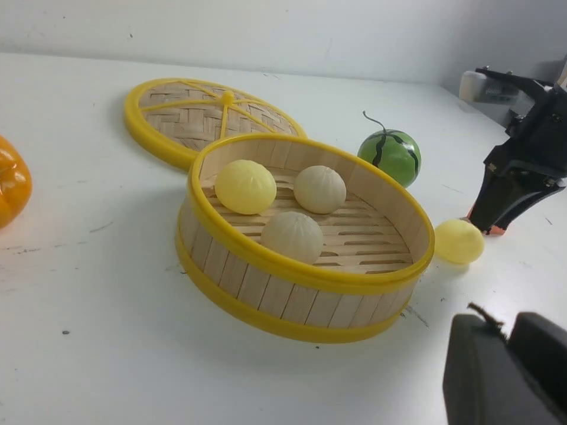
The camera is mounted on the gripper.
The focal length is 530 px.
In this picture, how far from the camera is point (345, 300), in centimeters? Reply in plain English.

The depth of point (345, 300) is 38.6 centimeters.

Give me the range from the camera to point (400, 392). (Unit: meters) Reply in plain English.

The range from the camera to point (400, 392) is 0.389 meters.

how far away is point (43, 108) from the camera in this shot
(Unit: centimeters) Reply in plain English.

From where the picture was taken, point (43, 108) is about 57.9 centimeters away.

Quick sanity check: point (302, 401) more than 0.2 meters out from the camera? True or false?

True.

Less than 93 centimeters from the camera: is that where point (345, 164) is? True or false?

True.

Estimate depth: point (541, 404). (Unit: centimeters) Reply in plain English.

Point (541, 404) has a depth from the camera of 8.8 centimeters.

